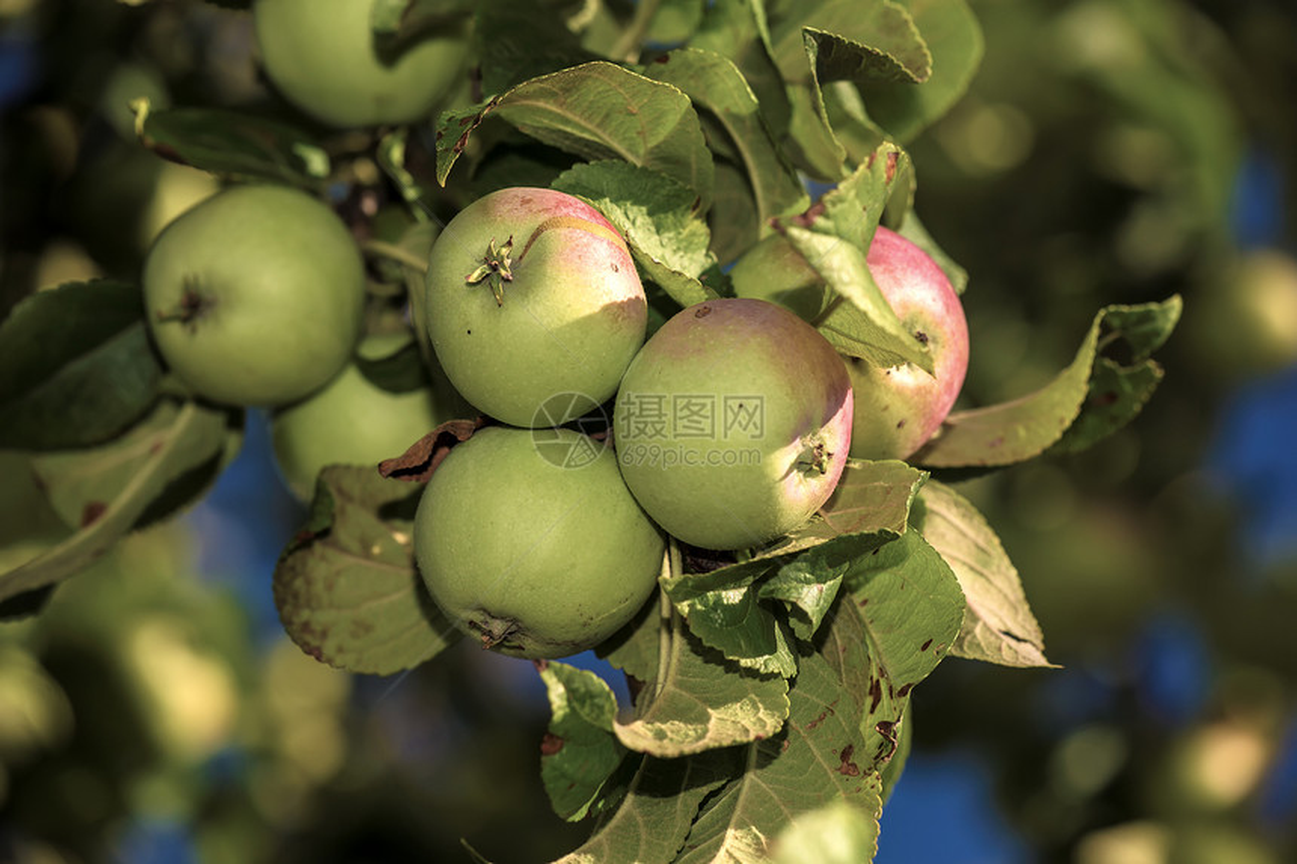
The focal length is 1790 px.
- To pick up the green apple seen at column 536, row 542, how wide is it across?
Options: 0.109 metres | 0.035 metres | 0.062 metres
- 0.062 metres
- Is the red blushed apple seen at column 733, row 424 small enough across to fit a 0.03 metres opening?
Options: No | Yes
- No
- how wide the sunlit leaf seen at column 359, row 578 is?
Options: 0.041 metres | 0.024 metres | 0.071 metres | 0.121 metres
- 0.041 metres
- hey which is further back, the cluster of apples seen at column 542, row 373 or the sunlit leaf seen at column 359, row 578
Options: the sunlit leaf | the cluster of apples
- the sunlit leaf
